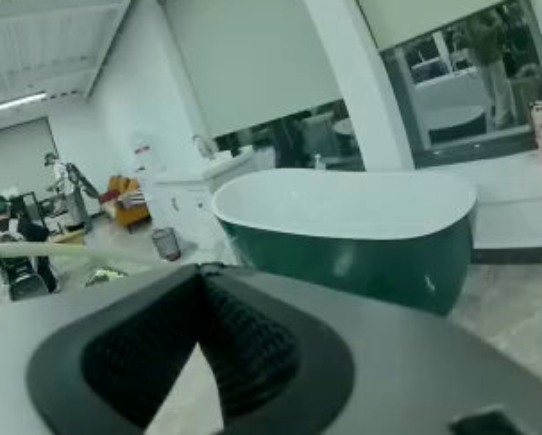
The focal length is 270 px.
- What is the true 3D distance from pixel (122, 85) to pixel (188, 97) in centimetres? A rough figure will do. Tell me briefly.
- approx 169cm
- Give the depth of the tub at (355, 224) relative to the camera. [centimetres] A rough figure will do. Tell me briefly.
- About 159cm.
